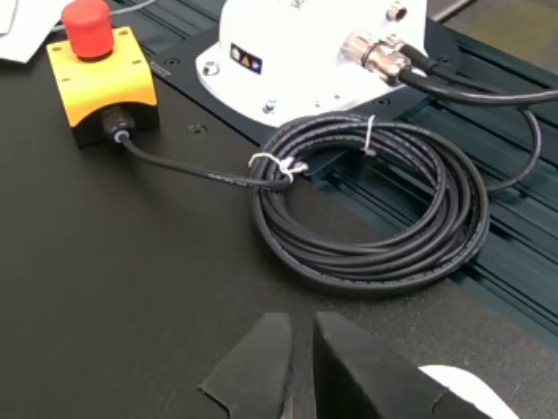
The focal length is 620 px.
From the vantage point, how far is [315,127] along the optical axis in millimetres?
468

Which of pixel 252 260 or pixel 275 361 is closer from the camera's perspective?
pixel 275 361

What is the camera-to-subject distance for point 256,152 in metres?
0.484

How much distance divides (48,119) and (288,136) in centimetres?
21.6

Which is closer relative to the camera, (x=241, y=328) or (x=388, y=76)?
(x=241, y=328)

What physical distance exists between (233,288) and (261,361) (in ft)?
1.040

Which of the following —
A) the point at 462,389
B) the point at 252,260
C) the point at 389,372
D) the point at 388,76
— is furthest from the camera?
the point at 388,76

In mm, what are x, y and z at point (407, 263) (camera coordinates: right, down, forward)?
(79, 34, 390)

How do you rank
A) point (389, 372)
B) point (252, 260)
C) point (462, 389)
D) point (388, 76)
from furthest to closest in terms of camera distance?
point (388, 76), point (252, 260), point (462, 389), point (389, 372)

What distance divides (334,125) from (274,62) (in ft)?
0.236

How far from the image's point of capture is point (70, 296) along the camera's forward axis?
0.391 metres

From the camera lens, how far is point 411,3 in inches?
19.57

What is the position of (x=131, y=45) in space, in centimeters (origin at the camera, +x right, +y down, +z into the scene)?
(-11.7, -13.1, 48.9)

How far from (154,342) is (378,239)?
0.538 feet

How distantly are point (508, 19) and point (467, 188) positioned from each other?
5.708 feet

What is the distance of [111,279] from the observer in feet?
1.314

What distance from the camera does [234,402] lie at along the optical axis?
0.070 m

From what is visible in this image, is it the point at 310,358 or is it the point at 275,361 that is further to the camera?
the point at 310,358

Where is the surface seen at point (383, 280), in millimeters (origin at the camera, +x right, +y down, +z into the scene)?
(65, 45, 390)

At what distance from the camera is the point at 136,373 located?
1.157ft

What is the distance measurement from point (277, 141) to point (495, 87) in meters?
0.211

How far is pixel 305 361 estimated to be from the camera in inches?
14.11

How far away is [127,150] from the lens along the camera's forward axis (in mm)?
454
